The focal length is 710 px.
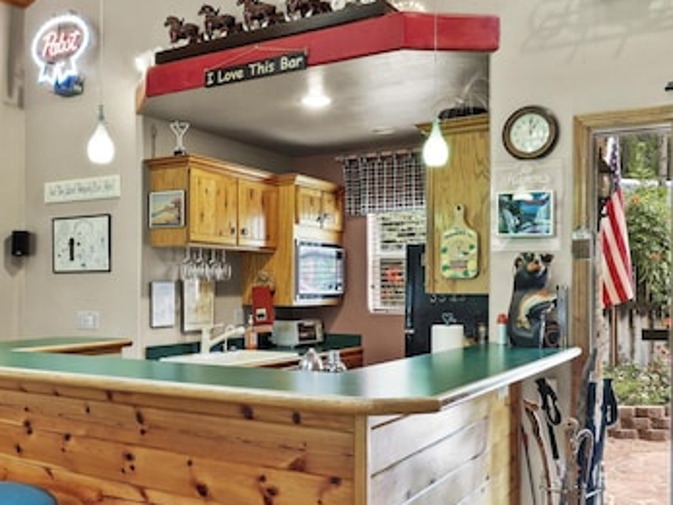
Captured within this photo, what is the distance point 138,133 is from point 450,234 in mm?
2138

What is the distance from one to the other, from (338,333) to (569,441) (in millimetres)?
3044

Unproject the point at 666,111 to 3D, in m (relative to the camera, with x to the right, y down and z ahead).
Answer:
(1.38, -0.58, 3.19)

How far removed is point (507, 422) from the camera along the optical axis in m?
3.24

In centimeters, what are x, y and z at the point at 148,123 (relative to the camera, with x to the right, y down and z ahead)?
(-124, -84, 467)

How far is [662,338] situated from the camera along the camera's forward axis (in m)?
3.36

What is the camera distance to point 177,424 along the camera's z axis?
2.16 meters

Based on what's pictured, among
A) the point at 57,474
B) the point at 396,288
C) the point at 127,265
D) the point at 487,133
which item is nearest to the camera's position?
the point at 57,474

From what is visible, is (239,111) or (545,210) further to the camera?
(239,111)

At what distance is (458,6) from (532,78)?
544 millimetres

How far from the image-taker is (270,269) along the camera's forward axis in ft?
18.3

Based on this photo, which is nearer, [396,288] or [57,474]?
[57,474]

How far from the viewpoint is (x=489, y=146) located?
3.69 metres

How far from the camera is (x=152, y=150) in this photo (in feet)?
15.4

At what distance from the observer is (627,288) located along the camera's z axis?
3.25 metres

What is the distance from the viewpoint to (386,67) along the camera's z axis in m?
3.77

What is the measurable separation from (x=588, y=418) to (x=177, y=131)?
320 cm

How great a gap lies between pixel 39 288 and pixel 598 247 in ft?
12.0

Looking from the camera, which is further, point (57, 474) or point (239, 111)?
point (239, 111)

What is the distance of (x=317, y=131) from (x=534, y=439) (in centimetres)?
282

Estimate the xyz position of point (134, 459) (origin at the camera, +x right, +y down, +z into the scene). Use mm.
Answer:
(-657, 672, 2234)

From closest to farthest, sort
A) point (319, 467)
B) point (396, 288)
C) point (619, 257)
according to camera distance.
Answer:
point (319, 467) → point (619, 257) → point (396, 288)

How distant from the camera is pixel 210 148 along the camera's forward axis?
520 centimetres
